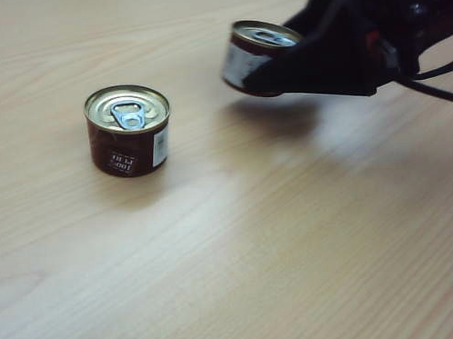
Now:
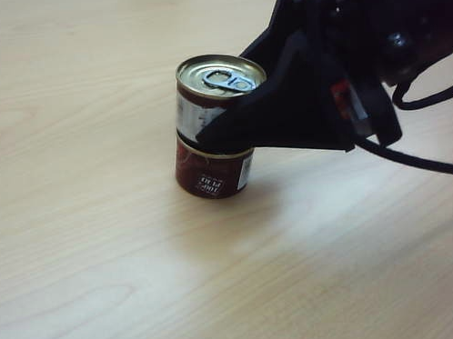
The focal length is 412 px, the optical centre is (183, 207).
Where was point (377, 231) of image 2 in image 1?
[292, 195]
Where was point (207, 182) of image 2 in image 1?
[119, 159]
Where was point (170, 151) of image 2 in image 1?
[86, 130]
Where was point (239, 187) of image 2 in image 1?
[155, 164]
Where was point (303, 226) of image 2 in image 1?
[221, 196]
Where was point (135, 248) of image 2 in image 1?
[46, 233]
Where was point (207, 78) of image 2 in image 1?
moved
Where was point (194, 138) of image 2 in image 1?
moved
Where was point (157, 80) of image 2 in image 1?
[73, 57]
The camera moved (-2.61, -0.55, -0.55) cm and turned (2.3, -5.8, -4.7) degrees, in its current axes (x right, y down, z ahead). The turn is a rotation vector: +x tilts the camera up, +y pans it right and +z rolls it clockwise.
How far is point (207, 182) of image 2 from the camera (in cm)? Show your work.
Match in image 1: (119, 159)
Lens distortion: small
Corrected for the turn = (119, 159) rotated by (-2.3, 5.8, 4.7) degrees = (165, 173)
Parallax in x = 165 - 207 = -42 px
Pixels from centre = 165 - 183 = -18 px
Depth = (focal length · move right - pixels from centre · move ahead) / parallax = (412 · (-2.61) - (-18) · (-0.55)) / (-42) = (-1075.32 - 9.9) / (-42) = -1085.22 / (-42) = 25.8 cm
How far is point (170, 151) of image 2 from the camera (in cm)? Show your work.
Match in image 1: (86, 130)
Lens distortion: small
Corrected for the turn = (86, 130) rotated by (-2.3, 5.8, 4.7) degrees = (135, 142)
Parallax in x = 135 - 170 = -35 px
Pixels from centre = 135 - 183 = -48 px
Depth = (focal length · move right - pixels from centre · move ahead) / parallax = (412 · (-2.61) - (-48) · (-0.55)) / (-35) = (-1075.32 - 26.4) / (-35) = -1101.72 / (-35) = 31.5 cm
